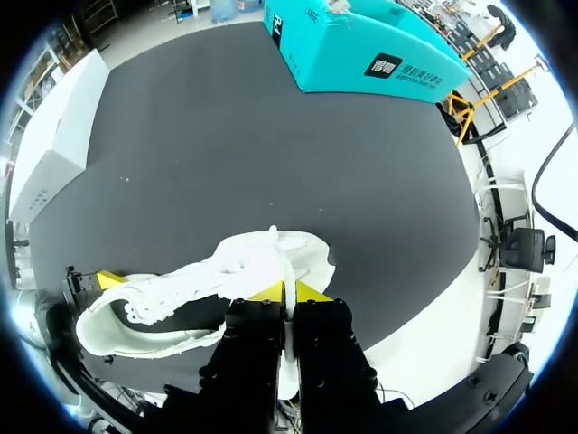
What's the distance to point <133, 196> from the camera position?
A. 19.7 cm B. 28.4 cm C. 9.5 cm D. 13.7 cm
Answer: A
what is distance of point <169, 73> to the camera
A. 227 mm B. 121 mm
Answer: A
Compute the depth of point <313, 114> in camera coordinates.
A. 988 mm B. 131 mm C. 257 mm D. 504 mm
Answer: C
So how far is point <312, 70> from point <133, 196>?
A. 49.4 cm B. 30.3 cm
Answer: B
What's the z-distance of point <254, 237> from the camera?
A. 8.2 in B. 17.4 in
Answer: A
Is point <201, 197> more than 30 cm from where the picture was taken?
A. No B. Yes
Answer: A
